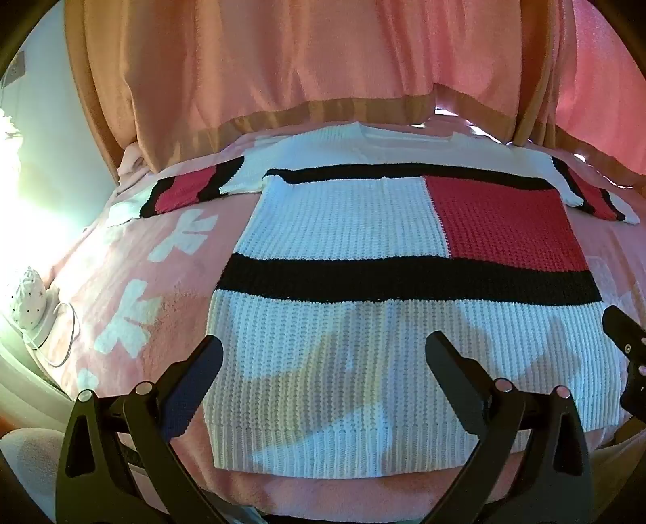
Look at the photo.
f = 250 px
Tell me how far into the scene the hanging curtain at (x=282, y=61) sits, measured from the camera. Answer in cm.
About 35.5 cm.

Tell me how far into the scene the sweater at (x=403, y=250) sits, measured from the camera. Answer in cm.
About 23.7 cm.

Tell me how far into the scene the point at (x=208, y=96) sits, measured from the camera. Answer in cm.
About 38.5 cm.

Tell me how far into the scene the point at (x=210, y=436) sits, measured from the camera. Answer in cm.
About 14.9 cm.

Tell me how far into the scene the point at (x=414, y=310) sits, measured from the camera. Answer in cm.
About 19.5 cm.

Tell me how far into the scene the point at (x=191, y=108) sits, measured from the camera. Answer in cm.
About 40.3 cm.

